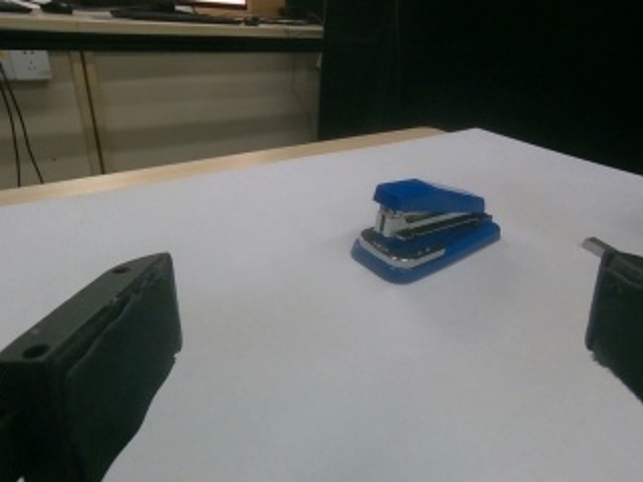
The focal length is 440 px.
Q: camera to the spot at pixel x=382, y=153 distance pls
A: 56.3 cm.
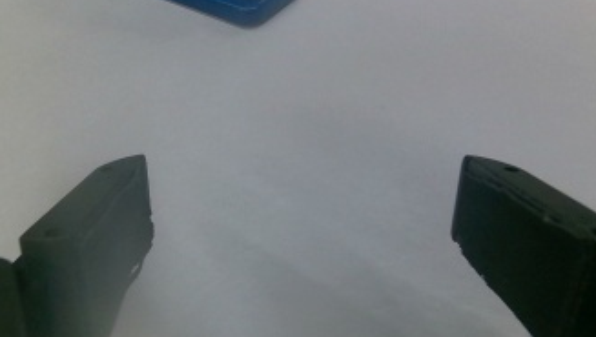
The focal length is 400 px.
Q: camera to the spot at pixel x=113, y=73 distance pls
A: 19.2 cm.
